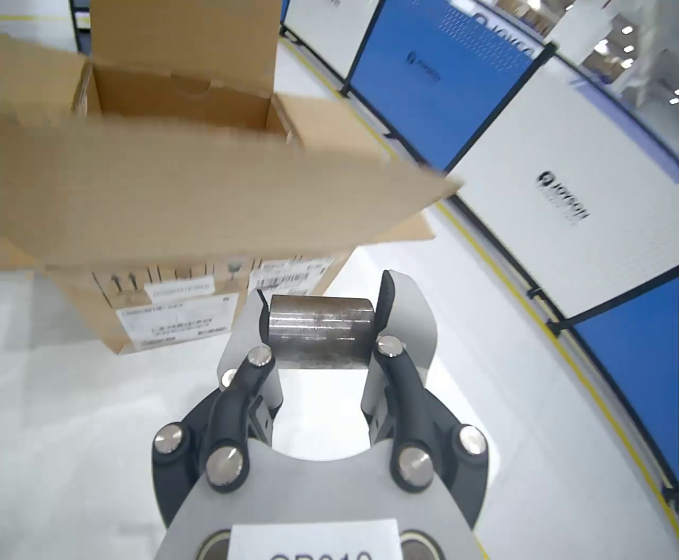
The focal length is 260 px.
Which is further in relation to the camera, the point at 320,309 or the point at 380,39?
the point at 380,39

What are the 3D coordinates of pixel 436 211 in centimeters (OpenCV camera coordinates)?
(84.7, -57.7, 202.1)

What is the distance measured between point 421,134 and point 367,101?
762mm

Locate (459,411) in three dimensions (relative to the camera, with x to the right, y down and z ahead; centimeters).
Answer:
(19.4, 19.2, 38.3)

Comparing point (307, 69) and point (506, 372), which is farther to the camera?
point (307, 69)

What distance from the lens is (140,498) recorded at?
8.73 inches

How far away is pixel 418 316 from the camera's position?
0.10 metres

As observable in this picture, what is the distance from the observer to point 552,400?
55.19 inches

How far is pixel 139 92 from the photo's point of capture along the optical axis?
1.003 feet

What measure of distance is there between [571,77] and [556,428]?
81.89 inches

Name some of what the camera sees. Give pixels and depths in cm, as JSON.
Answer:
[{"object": "metal cylinder", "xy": [319, 331], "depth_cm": 10.9}]

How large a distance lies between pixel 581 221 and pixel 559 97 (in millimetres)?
807

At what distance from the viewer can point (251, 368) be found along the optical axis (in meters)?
0.08

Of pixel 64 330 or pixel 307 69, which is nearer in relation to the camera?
pixel 64 330

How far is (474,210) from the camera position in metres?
2.04

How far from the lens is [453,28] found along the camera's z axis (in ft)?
5.75

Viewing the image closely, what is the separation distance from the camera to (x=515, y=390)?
4.369ft

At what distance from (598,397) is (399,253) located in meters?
1.64
